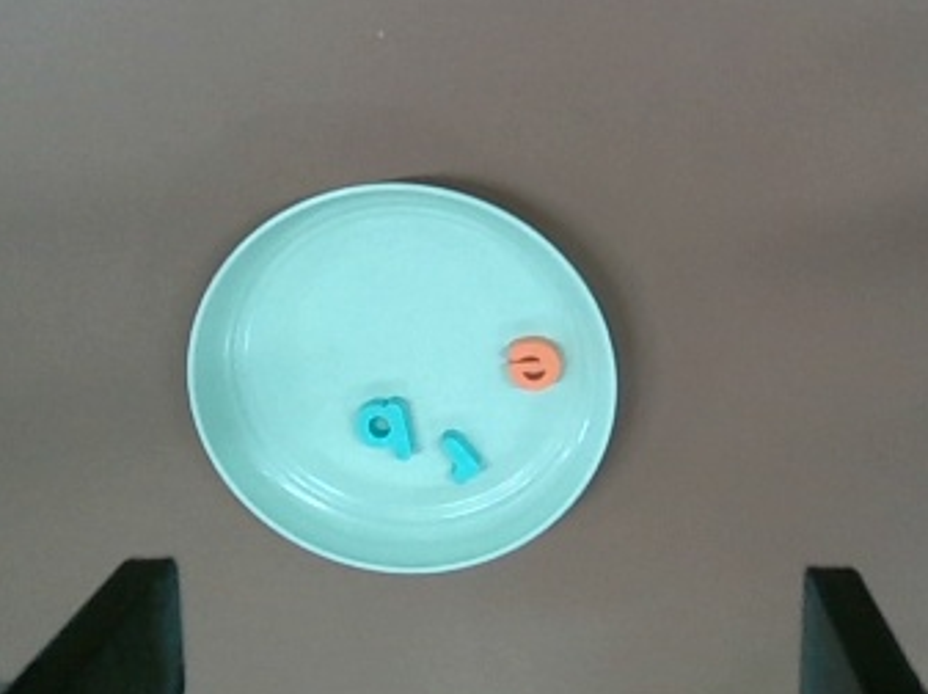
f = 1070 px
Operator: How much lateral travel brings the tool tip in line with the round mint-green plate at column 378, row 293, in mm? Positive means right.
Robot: -76
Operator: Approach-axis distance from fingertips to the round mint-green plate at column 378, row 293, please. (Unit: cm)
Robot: 33.7
